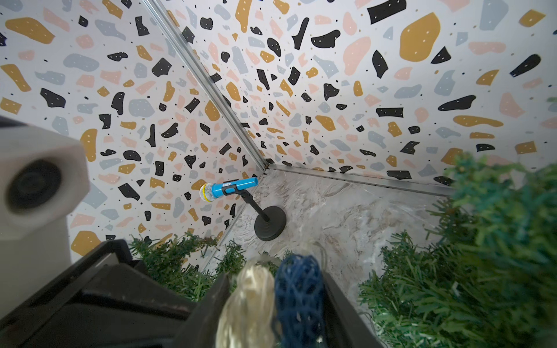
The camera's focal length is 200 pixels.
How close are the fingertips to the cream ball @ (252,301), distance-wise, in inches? 0.6
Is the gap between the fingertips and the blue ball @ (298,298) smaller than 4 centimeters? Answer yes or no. yes
